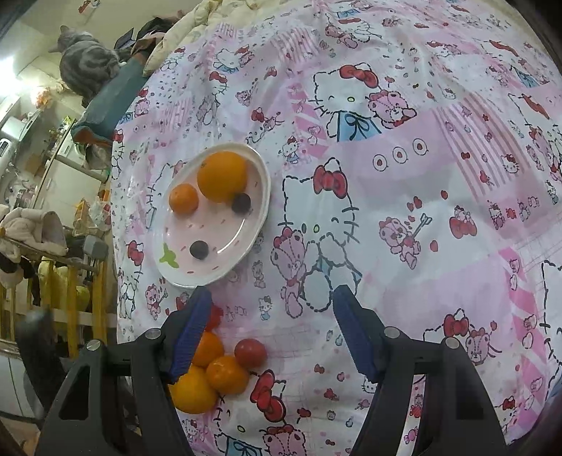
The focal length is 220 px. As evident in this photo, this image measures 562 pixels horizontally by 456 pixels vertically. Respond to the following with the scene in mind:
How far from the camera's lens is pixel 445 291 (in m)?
0.135

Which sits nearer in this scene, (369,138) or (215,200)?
(369,138)

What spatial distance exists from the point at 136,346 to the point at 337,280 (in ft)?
0.516

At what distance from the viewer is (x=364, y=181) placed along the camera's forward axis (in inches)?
7.74

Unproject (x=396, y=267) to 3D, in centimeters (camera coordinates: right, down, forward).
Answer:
(9.3, 3.1, 16.0)

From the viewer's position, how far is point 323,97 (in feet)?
0.780

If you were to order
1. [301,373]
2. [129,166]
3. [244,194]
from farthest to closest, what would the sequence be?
[129,166]
[244,194]
[301,373]

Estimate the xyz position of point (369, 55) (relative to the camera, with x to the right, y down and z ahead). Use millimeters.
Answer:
(125, -238, 221)

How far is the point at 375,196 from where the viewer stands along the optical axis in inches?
7.50

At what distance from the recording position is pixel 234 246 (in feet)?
0.820

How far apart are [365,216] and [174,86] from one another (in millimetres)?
564

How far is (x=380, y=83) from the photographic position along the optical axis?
0.688 feet

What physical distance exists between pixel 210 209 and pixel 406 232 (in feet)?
0.779

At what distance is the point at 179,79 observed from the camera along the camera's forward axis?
452 mm

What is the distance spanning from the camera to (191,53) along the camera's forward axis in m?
0.475

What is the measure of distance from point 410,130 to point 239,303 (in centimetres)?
25.1

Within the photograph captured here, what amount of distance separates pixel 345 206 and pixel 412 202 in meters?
0.063

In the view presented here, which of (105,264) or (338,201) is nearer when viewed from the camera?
(338,201)

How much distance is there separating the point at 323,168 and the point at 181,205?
196 mm

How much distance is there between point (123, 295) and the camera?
29.4 centimetres

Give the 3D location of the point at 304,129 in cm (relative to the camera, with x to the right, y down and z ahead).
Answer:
(2.8, -11.4, 24.0)

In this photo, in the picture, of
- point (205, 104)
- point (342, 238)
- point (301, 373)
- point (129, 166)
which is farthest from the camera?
point (129, 166)

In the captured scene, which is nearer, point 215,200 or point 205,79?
point 215,200
